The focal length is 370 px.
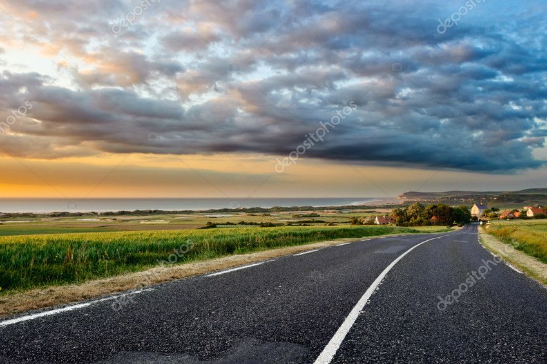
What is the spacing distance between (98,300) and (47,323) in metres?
1.52

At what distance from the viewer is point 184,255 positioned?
47.7 ft

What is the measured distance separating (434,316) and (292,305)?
2410 millimetres

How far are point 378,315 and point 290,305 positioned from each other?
1.53 meters

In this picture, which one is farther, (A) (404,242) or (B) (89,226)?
(B) (89,226)

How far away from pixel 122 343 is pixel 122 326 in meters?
0.73

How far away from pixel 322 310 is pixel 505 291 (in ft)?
16.3

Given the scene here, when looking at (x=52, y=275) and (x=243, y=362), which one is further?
(x=52, y=275)

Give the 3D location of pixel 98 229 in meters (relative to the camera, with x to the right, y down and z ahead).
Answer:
(-26.05, 7.13, 56.10)

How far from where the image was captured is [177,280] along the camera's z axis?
9215 mm

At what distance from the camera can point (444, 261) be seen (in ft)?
45.5

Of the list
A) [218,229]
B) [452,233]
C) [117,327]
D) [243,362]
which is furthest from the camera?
[452,233]

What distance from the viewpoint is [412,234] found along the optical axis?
132 ft

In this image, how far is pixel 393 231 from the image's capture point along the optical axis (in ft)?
151

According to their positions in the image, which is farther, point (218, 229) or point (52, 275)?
point (218, 229)

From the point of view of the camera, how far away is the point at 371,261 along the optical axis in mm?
13385

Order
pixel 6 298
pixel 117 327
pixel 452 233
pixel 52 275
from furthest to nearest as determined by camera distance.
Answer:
pixel 452 233
pixel 52 275
pixel 6 298
pixel 117 327

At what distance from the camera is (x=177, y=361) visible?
13.8 feet

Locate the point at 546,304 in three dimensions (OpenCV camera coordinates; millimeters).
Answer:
(5376, 2418, 7275)

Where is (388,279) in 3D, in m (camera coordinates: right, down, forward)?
(2.97, 2.52, 9.55)

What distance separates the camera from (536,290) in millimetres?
8715

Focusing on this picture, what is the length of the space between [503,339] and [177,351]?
4.36 metres

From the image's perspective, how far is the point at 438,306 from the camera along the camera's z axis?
6934mm
